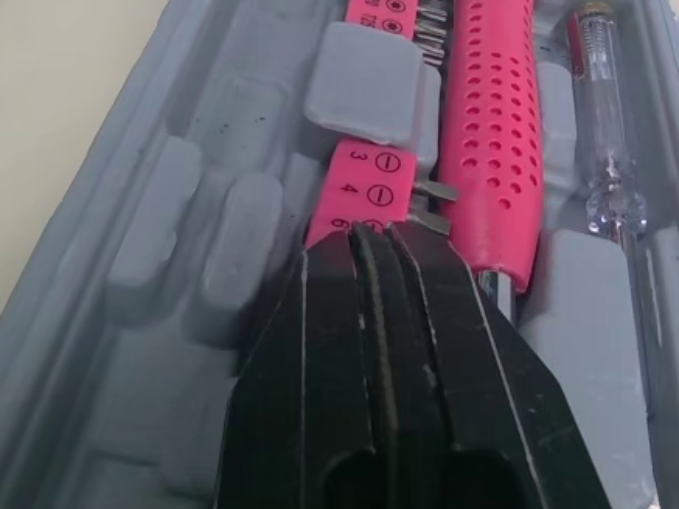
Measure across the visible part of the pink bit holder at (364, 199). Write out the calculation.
Real size ≈ 1.6 cm
Opposite edges: (322, 190), (410, 210)
Apparent size = √((410 - 322)² + (210 - 190)²) = 90 px
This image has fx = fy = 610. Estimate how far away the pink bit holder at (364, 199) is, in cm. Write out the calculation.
Depth = focal length · real size / apparent size = 610 · 1.6 / 90 = 10.8 cm
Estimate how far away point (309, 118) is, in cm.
11.4
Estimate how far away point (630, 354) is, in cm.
10.1
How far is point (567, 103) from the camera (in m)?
0.141
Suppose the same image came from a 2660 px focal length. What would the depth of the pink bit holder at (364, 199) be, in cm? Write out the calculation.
Depth = focal length · real size / apparent size = 2660 · 1.6 / 90 = 47.3 cm
